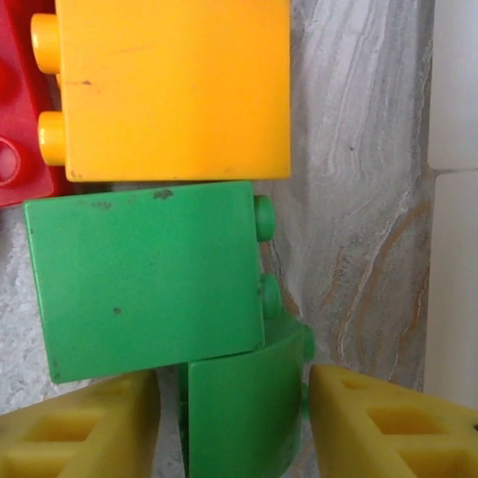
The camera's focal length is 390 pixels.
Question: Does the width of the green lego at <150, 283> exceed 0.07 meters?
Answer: No.

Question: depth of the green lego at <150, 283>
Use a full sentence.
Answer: The camera sees the green lego at <150, 283> at a depth of 0.067 meters.

